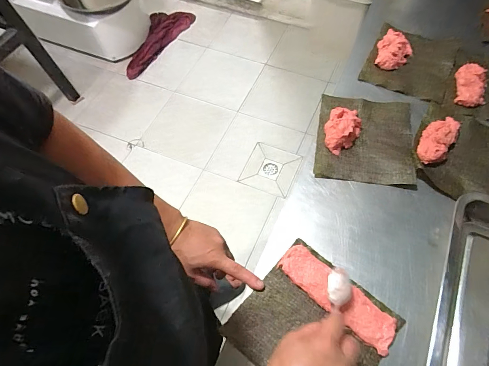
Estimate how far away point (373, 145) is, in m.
0.584
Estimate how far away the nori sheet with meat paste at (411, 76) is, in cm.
70.5
